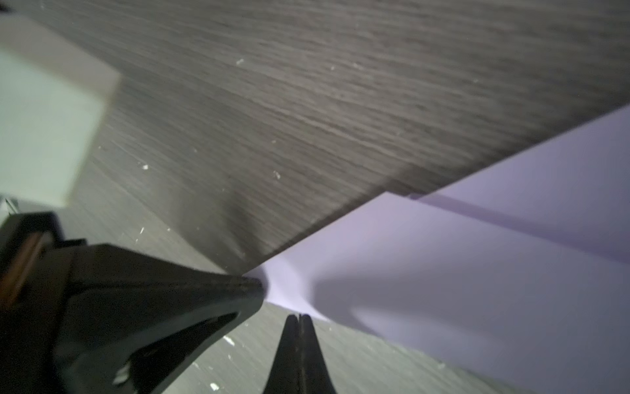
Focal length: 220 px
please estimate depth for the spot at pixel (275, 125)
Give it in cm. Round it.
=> 10
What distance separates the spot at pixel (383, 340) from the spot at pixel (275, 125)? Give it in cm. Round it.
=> 11
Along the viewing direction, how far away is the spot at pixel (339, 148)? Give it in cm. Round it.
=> 9
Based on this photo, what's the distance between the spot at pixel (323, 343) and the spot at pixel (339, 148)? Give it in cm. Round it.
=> 10
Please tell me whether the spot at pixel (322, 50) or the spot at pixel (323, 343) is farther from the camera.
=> spot at pixel (323, 343)
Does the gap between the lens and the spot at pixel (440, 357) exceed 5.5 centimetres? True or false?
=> True.
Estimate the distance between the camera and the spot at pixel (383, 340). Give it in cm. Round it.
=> 10
